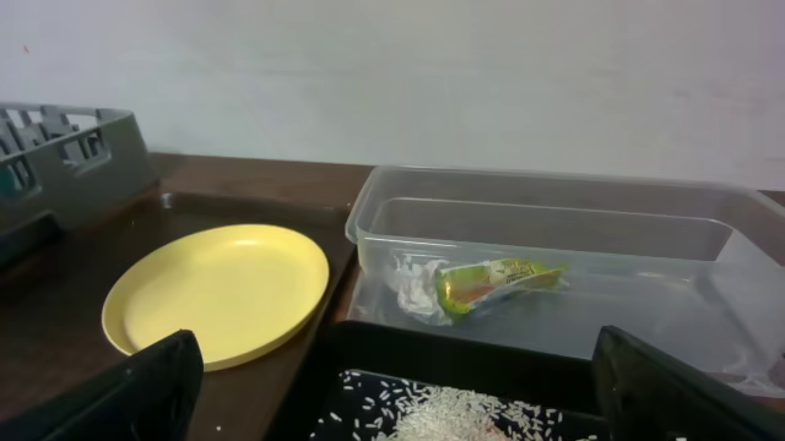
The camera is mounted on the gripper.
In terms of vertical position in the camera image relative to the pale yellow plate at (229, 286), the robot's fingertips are further down.
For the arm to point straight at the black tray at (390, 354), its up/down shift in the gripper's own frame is 0.130 m down.
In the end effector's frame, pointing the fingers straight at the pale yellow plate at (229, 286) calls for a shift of 0.148 m left and 0.138 m down.
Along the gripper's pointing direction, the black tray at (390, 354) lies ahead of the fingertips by 0.141 m.
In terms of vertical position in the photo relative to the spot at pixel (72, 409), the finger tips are further up.
